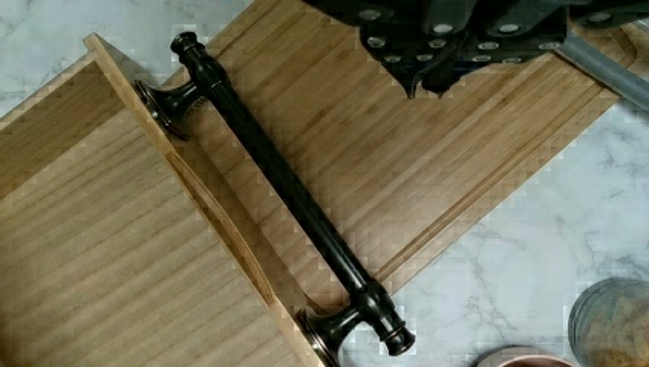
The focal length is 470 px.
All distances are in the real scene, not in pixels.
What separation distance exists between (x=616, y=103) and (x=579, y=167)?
6.8cm

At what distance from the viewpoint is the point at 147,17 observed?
476 mm

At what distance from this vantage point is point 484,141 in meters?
0.431

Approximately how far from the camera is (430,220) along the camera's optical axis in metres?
0.429

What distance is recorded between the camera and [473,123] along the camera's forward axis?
43.4 centimetres

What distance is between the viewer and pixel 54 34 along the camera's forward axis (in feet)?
1.587

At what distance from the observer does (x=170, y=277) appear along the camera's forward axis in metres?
0.440

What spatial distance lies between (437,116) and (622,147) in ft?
0.557

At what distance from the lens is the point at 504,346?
42.5cm

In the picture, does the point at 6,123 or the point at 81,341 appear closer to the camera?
the point at 6,123

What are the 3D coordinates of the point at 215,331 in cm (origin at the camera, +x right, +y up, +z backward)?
(-10.7, -14.0, -43.3)

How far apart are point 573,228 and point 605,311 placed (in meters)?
0.080

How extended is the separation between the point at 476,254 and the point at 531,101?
0.148 metres

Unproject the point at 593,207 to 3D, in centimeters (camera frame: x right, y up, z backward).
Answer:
(23.7, -2.6, -43.0)

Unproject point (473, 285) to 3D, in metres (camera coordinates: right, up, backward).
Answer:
(0.130, -0.098, -0.433)

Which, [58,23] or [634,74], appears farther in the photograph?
[58,23]

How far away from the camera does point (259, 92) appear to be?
0.454 metres

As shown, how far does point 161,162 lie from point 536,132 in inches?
13.76

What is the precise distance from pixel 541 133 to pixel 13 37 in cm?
53.3

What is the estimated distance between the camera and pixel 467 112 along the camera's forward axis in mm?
435
